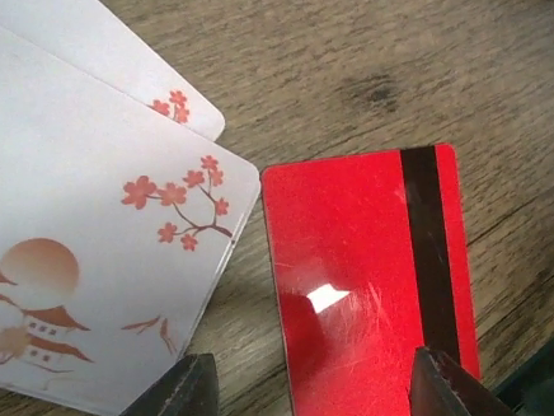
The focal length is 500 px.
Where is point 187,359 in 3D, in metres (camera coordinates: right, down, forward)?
(-0.016, 0.027, 0.089)

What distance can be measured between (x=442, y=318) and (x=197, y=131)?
0.254 ft

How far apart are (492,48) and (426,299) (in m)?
0.071

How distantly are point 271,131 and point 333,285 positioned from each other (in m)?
0.038

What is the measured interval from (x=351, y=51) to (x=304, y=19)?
1.3 cm

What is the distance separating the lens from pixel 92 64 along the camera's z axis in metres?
0.094

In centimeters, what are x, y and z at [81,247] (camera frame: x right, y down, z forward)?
(-3.5, 0.7, 9.3)

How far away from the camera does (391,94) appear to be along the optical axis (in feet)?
0.393

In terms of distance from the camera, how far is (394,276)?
120 mm

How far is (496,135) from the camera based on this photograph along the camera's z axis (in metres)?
0.133

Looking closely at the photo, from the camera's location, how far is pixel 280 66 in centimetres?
10.9

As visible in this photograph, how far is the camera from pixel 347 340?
0.116 m

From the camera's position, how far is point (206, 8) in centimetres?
10.3

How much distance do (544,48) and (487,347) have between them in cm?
8.8

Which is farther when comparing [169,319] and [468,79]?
[468,79]

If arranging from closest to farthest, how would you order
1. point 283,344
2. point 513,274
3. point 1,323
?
point 1,323 → point 283,344 → point 513,274

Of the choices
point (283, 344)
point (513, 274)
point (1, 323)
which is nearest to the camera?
point (1, 323)

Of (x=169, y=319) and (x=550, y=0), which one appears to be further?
(x=550, y=0)

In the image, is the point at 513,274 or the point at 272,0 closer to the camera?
the point at 272,0

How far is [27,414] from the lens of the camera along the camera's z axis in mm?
91

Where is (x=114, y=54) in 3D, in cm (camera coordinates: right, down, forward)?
(-3.0, -2.9, 9.5)

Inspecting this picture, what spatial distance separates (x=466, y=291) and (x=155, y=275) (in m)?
0.081

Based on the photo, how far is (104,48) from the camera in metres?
0.094
